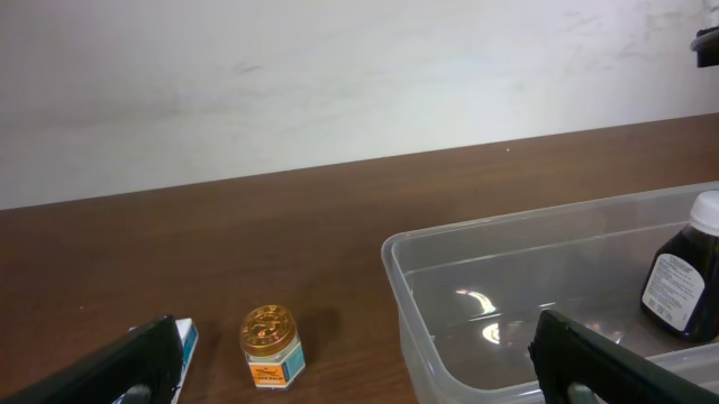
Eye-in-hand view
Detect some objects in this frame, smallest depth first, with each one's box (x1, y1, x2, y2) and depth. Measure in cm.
1. small jar with gold lid: [239, 305, 306, 388], 24.7 cm
2. dark bottle with white cap: [640, 191, 719, 342], 26.8 cm
3. clear plastic bin: [382, 183, 719, 404], 29.5 cm

